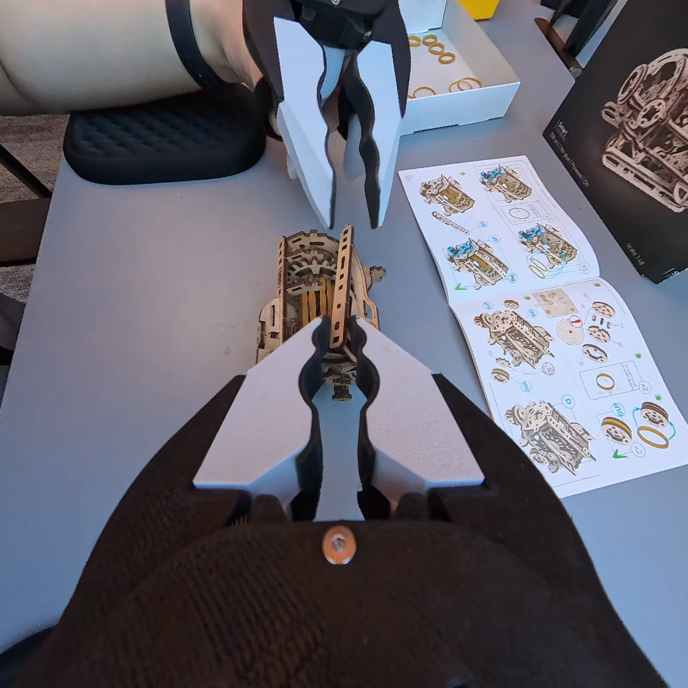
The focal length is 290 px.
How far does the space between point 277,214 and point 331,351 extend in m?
0.183

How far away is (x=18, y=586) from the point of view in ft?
0.542

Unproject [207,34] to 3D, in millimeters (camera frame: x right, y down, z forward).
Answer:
(-103, -233, 217)

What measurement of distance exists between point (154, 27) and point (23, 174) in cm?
70.1

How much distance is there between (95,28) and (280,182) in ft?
0.556

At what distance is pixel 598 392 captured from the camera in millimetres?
216

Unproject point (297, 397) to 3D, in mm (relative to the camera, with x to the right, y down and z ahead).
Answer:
(-14, 16, 86)

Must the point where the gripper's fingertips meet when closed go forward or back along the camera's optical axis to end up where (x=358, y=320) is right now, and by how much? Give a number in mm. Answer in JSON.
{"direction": "back", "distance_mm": 27}

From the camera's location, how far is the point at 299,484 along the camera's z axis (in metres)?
0.072

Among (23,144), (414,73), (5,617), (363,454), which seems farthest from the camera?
(23,144)

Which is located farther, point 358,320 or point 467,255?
point 467,255

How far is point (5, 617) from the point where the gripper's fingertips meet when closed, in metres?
0.249

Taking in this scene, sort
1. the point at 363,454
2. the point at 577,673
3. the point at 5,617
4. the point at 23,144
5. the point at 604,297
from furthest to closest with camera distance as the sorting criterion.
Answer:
the point at 23,144 → the point at 604,297 → the point at 5,617 → the point at 363,454 → the point at 577,673

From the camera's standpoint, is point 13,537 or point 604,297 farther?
point 604,297

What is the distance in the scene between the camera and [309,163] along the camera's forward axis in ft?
0.514

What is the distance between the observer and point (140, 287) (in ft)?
0.772

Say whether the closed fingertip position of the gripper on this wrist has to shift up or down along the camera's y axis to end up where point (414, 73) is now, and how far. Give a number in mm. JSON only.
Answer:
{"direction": "up", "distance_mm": 312}

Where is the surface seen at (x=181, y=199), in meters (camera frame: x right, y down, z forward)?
(-0.151, -0.134, 0.268)

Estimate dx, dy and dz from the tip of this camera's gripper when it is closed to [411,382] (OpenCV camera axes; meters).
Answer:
(0.023, 0.025, -0.061)

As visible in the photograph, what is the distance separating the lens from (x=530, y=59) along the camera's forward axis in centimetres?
36.6

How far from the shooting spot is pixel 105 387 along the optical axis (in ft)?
0.677

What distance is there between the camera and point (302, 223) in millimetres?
264

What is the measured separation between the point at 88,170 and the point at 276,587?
365mm

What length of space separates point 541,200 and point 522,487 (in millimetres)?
317

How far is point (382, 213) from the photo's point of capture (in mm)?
176

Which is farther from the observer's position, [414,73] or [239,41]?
[414,73]

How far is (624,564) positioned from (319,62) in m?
0.346
